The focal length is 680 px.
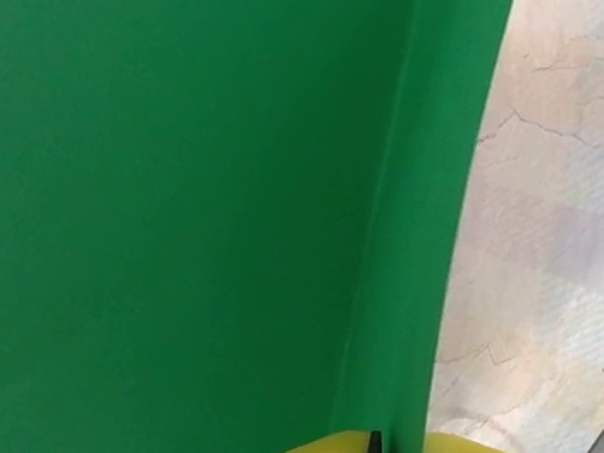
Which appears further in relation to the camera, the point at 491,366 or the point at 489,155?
the point at 491,366

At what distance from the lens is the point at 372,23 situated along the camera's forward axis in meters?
0.143

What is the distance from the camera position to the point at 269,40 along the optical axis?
0.123 m

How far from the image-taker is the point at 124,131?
107mm

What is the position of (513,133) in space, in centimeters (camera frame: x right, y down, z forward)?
(6.8, -3.0, 21.0)

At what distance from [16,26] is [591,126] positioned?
231 millimetres

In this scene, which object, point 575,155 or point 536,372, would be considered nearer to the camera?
point 575,155

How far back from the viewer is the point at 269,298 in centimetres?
14.3

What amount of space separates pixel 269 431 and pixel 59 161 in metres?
0.083

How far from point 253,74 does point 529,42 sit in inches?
4.49

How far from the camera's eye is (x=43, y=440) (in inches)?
4.43

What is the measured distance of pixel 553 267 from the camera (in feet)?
0.896

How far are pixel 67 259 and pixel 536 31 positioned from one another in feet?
0.520

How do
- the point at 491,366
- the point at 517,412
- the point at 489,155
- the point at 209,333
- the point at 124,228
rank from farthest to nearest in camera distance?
the point at 517,412
the point at 491,366
the point at 489,155
the point at 209,333
the point at 124,228

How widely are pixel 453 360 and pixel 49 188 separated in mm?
158

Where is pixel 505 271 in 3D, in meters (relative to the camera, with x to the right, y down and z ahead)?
(0.072, 0.016, 0.234)

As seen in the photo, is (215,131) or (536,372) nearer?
(215,131)

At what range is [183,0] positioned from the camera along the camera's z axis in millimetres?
108

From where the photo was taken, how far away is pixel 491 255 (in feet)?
0.731

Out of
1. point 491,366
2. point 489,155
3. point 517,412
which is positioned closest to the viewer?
point 489,155

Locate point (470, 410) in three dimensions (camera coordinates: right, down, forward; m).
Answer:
(0.063, 0.069, 0.247)

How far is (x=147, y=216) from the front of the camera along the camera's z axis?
0.114 meters

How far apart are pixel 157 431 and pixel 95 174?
0.052m
